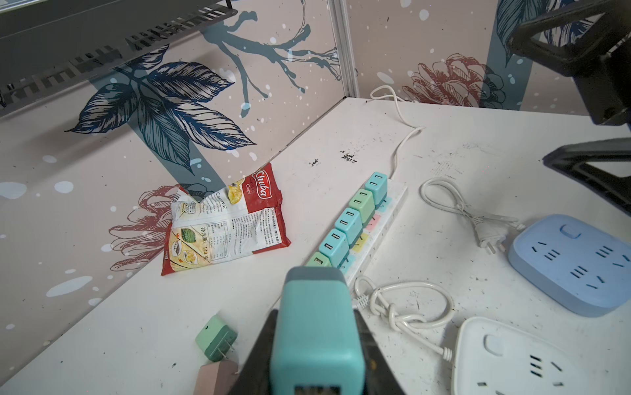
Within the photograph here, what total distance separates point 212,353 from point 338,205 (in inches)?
12.17

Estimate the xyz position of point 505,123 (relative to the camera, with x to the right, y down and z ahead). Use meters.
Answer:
(0.420, -0.140, 0.486)

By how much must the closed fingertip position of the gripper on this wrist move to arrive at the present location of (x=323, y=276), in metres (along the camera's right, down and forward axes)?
(0.004, -0.020, -0.006)

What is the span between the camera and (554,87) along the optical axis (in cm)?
48.4

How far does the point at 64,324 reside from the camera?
46.9 centimetres

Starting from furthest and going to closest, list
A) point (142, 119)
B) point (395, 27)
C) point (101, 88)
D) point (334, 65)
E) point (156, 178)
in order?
1. point (334, 65)
2. point (395, 27)
3. point (156, 178)
4. point (142, 119)
5. point (101, 88)

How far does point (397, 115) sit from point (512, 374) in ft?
1.87

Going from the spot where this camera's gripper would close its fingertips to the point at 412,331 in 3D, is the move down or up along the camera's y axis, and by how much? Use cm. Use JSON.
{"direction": "down", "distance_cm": 11.0}

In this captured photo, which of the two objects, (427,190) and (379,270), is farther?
(427,190)

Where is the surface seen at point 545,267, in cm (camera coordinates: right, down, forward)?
(27.1, 8.2, 26.0)

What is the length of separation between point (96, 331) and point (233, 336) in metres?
0.31

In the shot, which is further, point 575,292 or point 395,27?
point 395,27

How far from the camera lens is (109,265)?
49.7 cm

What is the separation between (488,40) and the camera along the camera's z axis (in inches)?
19.90

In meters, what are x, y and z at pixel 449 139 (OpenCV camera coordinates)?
(0.307, -0.112, 0.505)

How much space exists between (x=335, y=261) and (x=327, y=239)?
30mm

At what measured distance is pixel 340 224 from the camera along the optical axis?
33.1 centimetres

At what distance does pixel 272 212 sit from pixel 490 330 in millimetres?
363

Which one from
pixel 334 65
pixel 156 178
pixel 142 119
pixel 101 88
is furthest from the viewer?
pixel 334 65

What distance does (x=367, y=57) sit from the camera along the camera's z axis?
73.9cm

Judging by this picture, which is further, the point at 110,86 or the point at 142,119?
the point at 142,119

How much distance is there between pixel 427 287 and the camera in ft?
1.01

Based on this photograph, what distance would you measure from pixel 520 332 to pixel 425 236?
6.02 inches

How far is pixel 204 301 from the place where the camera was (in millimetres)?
397

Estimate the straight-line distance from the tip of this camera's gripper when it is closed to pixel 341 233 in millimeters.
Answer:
229

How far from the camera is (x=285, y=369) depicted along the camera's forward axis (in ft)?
0.19

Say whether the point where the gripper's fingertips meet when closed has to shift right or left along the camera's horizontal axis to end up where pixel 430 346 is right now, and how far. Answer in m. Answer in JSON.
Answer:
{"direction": "right", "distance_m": 0.136}
